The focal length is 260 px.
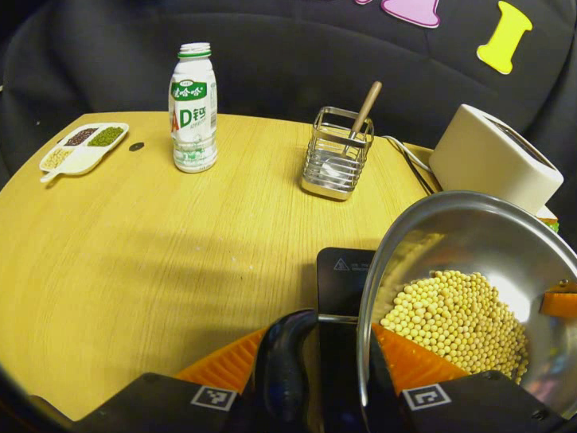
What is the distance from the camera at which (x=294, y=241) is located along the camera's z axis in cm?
28.3

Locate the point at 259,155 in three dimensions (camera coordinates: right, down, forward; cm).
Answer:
(-4.8, -11.2, 40.2)

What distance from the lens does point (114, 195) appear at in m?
0.298

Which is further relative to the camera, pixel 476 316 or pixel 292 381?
pixel 476 316

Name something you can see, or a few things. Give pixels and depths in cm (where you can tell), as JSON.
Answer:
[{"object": "divided bean dish", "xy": [83, 147]}, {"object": "wooden utensil", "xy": [365, 107], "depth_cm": 31.5}, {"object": "bottle", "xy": [192, 109], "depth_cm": 27.3}, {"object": "black induction cooktop", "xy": [341, 276], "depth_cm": 19.3}, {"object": "steel pot", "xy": [488, 240], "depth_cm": 19.0}]

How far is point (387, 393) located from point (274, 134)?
18.53 inches

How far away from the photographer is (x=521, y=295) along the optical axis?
0.567 feet

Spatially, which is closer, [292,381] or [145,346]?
[292,381]

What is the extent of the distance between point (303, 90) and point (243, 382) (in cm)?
56.9

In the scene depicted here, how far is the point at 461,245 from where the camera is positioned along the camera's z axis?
196 mm

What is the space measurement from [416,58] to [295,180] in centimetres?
43.8

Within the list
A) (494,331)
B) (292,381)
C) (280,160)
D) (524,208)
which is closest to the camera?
(292,381)

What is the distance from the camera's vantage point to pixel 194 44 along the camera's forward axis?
0.722ft

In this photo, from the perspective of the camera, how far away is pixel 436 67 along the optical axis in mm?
417

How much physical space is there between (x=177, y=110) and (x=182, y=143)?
55 millimetres

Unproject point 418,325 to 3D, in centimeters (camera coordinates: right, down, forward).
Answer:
(9.5, 9.5, 15.8)

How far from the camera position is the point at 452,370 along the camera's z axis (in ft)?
0.223

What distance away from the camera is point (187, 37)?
0.389 metres
